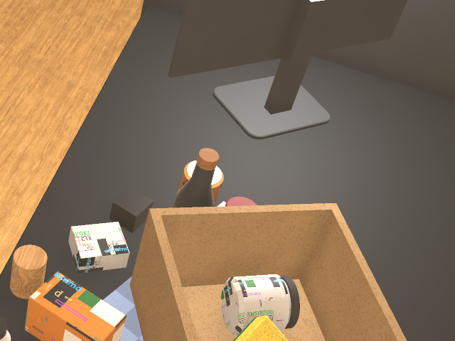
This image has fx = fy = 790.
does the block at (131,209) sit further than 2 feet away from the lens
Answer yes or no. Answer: yes
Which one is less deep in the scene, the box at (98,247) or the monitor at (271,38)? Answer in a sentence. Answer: The box is closer to the camera.
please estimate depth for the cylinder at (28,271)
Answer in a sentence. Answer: It's about 3.7 feet away.
